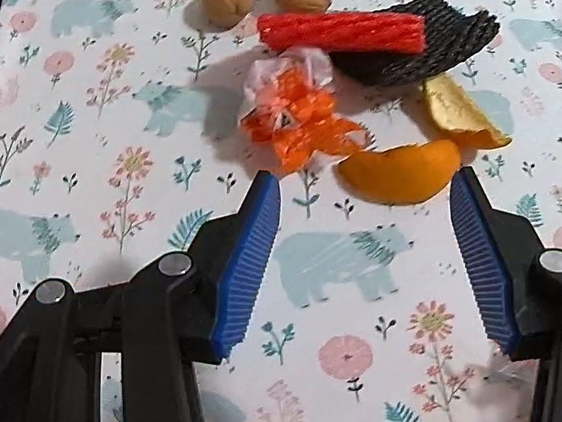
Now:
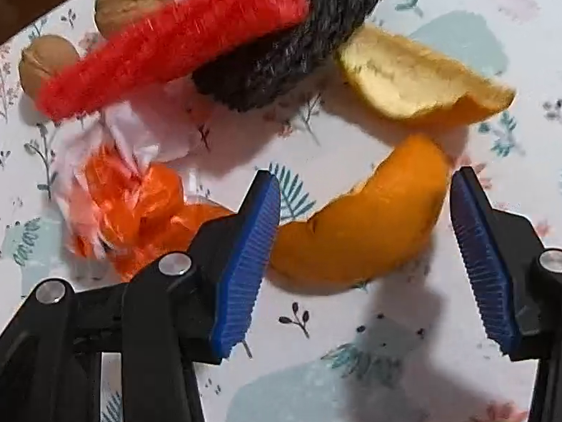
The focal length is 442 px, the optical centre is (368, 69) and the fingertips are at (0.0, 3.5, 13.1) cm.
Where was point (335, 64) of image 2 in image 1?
[420, 87]
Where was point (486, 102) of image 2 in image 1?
[494, 137]
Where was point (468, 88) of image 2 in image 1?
[486, 131]
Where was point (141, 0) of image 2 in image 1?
out of view
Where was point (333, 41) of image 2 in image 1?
[429, 72]
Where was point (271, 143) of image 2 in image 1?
[364, 112]
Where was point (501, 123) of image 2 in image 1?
[496, 160]
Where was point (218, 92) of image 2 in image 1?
[350, 70]
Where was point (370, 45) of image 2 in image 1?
[444, 85]
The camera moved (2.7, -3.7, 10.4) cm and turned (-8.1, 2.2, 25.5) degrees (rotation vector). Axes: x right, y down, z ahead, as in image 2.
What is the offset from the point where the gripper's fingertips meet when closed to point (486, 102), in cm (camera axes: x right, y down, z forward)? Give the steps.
Match in image 1: (494, 137)
Lens distortion: small
With the camera's turn undone = (494, 137) rotated by (8.1, -2.2, -25.5) degrees = (479, 19)
Disparity in y = 19 - 102 = -83 px
Pixels from centre = 19 - 69 = -50 px
Depth = (focal length * move down - pixels from centre * move ahead) / disparity = (442 * (-3.7) - (-50) * 10.4) / (-83) = (-1635.4 - (-520)) / (-83) = -1115.4 / (-83) = 13.4 cm
Right of the camera = (x - centre x) * depth / focal length = (486 - 368) * 13.4 / 442 = 3.6 cm
Down from the camera = (y - centre y) * depth / focal length = (102 - 69) * 13.4 / 442 = 1.0 cm
From the fingertips = (right, down, depth) - fingertips = (3.6, 1.0, 13.4) - (0.0, 3.5, 13.1) = (3.6, -2.5, 0.3) cm
Between the fingers? no
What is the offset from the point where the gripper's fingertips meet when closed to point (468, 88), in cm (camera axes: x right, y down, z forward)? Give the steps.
Match in image 1: (486, 131)
Lens distortion: small
With the camera's turn undone = (486, 131) rotated by (8.1, -2.2, -25.5) degrees = (470, 18)
Disparity in y = 18 - 88 = -70 px
Pixels from centre = 18 - 69 = -51 px
Depth = (focal length * move down - pixels from centre * move ahead) / disparity = (442 * (-3.7) - (-51) * 10.4) / (-70) = (-1635.4 - (-530.4)) / (-70) = -1105 / (-70) = 15.8 cm
Right of the camera = (x - centre x) * depth / focal length = (468 - 368) * 15.8 / 442 = 3.6 cm
Down from the camera = (y - centre y) * depth / focal length = (88 - 69) * 15.8 / 442 = 0.7 cm
From the fingertips = (right, down, depth) - fingertips = (3.6, 0.7, 15.8) - (0.0, 3.5, 13.1) = (3.6, -2.8, 2.7) cm
Between the fingers? no
